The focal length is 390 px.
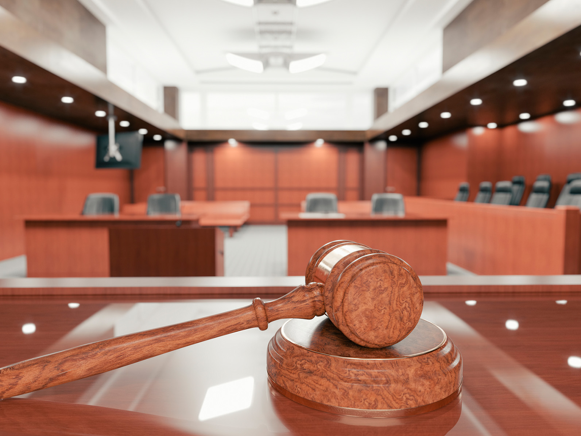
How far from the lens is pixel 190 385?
47 centimetres

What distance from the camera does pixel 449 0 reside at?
6.15 metres

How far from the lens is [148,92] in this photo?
10.2 meters

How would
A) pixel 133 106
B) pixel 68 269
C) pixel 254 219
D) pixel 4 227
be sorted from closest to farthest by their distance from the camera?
pixel 68 269 < pixel 4 227 < pixel 133 106 < pixel 254 219

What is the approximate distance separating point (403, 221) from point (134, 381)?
185 inches

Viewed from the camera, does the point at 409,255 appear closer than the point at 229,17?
Yes

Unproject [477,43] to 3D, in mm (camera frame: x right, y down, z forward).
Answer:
(2783, -2588, 5777)

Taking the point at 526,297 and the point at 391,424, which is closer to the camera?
the point at 391,424

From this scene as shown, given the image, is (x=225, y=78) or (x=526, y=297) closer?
(x=526, y=297)

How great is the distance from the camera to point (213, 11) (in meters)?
6.61

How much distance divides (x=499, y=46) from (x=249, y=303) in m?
5.24

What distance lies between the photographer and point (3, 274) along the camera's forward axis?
5.25m

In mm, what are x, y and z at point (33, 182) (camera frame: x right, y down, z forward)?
(-4659, -635, 7050)

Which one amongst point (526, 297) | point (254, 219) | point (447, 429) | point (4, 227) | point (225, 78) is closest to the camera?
point (447, 429)

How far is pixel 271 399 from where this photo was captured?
1.45ft

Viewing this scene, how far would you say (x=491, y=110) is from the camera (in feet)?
24.4

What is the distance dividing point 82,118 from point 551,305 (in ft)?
28.5

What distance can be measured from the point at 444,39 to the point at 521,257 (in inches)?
170

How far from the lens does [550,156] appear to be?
785 cm

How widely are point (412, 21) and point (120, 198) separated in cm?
906

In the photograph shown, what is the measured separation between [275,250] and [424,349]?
6.78 m

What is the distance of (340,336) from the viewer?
1.62ft

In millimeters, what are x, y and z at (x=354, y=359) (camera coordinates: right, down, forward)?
(70, 155, 425)
